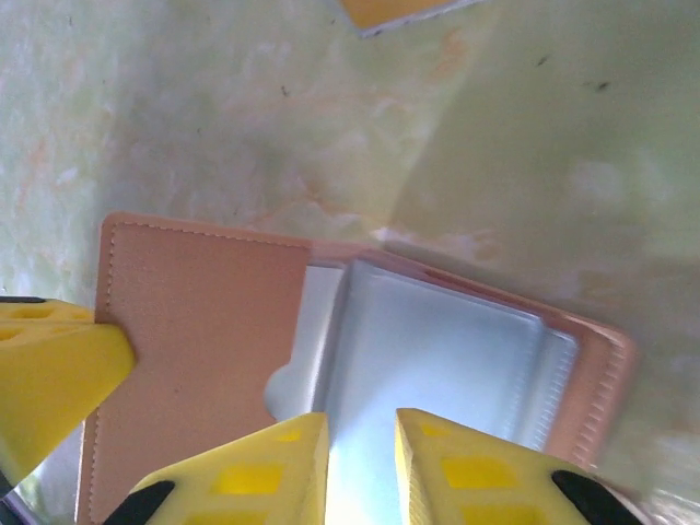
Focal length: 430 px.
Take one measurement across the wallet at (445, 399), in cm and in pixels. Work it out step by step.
Actual span ≈ 13.7 cm
Edges: (133, 371), (614, 415)
Span in pixels = √((614 − 133)² + (415 − 371)²) = 483 px
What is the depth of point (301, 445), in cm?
7.5
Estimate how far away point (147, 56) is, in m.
0.210
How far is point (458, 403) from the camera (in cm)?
12.9
